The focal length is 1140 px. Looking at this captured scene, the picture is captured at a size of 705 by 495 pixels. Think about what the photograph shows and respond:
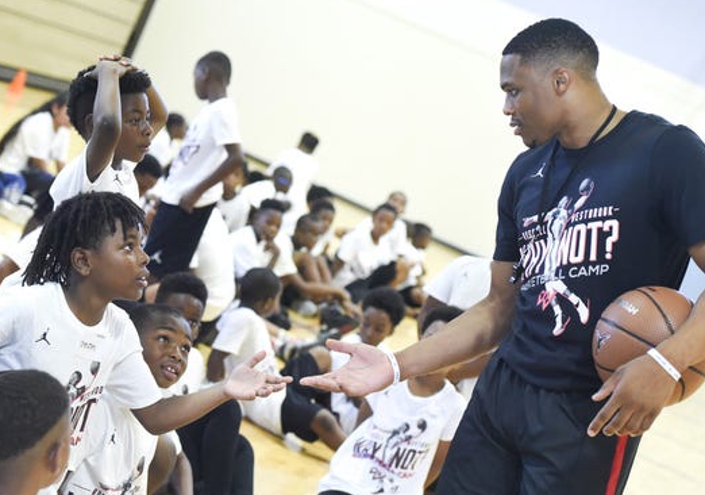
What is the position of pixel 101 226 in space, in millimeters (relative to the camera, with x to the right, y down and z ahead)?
(-665, -56, 3042)

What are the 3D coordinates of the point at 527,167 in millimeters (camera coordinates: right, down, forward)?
(433, -199, 2826)

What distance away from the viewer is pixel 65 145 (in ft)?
29.0

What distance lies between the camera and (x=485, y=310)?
9.51 feet

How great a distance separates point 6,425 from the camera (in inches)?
84.8

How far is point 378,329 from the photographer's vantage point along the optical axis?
5938mm

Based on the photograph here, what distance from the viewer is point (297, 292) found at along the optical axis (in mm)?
8835

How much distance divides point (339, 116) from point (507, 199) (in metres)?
13.1

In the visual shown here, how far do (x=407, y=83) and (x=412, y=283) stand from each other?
585 centimetres

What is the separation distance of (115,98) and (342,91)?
12.3 metres

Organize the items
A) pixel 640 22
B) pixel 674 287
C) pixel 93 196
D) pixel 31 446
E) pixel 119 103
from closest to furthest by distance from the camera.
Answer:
pixel 31 446 → pixel 674 287 → pixel 93 196 → pixel 119 103 → pixel 640 22

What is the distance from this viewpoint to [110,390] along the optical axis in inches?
126

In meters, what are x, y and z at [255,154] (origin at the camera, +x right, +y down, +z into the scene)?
(-1.36, -1.30, 16.08)

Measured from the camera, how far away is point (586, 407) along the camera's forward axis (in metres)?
2.51

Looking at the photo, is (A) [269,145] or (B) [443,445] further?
(A) [269,145]

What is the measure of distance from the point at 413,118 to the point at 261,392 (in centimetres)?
1314

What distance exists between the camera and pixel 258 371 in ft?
9.58

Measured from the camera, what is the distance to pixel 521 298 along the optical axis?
107 inches

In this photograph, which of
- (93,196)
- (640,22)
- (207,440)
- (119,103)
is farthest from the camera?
(640,22)

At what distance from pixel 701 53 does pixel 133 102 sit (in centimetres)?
1195

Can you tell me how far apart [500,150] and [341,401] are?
1013 cm

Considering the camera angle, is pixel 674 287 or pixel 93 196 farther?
pixel 93 196

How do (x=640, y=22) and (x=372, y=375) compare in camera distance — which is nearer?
(x=372, y=375)
